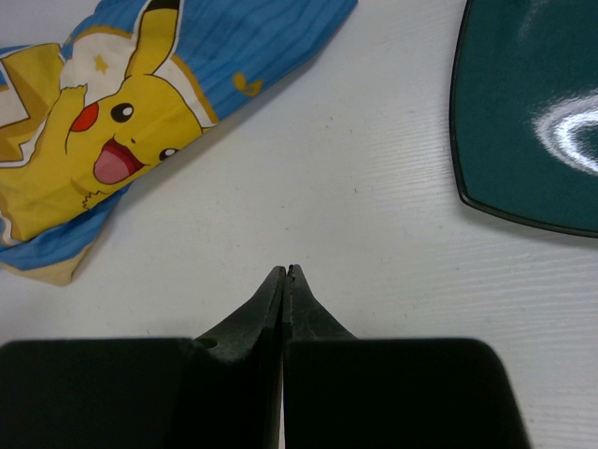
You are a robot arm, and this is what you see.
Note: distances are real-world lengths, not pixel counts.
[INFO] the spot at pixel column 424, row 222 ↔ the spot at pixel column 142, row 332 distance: 10.2 in
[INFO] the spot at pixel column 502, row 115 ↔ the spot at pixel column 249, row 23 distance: 7.0 in
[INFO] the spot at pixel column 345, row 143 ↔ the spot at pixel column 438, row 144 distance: 2.6 in
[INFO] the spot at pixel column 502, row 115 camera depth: 8.6 in
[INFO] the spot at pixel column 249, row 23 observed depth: 10.0 in
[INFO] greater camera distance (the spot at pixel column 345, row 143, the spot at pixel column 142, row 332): the spot at pixel column 142, row 332
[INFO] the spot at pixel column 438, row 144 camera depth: 9.7 in
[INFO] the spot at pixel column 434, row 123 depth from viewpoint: 9.8 in
